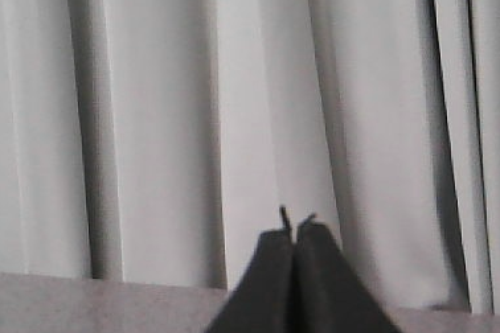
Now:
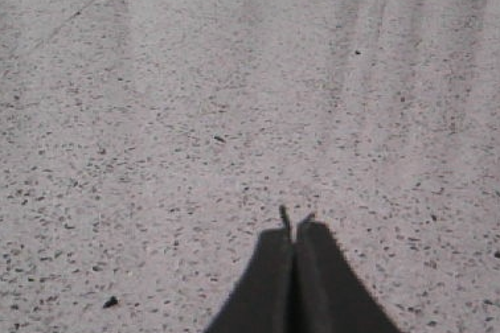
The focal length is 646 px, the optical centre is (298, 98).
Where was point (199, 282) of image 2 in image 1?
out of view
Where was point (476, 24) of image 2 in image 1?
out of view
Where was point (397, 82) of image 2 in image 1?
out of view
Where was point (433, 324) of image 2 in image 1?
out of view
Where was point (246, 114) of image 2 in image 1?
out of view
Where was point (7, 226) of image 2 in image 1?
out of view
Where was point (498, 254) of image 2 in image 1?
out of view
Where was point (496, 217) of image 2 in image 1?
out of view
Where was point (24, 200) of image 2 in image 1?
out of view
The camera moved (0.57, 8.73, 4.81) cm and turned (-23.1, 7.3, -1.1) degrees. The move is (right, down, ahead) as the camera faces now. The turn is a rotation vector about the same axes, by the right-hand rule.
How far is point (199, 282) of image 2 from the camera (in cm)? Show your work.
In image 1: out of view, so can't triangulate
Estimated depth: about 21.2 cm
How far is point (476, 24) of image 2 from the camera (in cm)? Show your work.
In image 1: out of view, so can't triangulate
Estimated depth: about 42.5 cm
